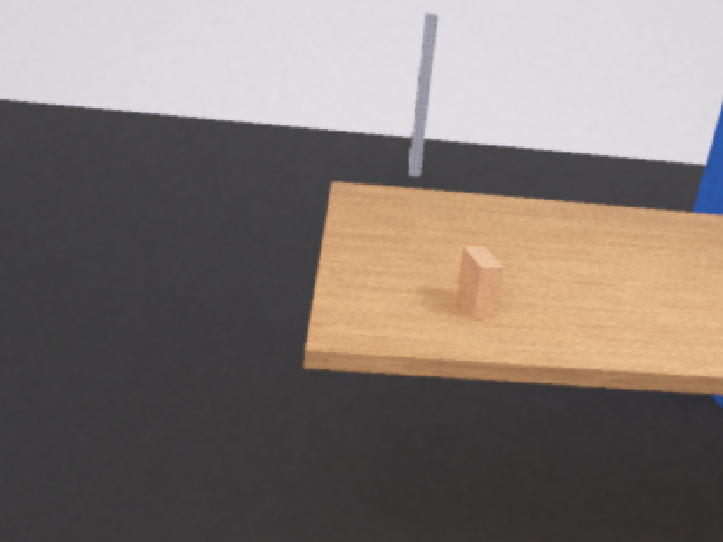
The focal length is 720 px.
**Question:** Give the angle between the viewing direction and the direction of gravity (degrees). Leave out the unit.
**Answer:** 68

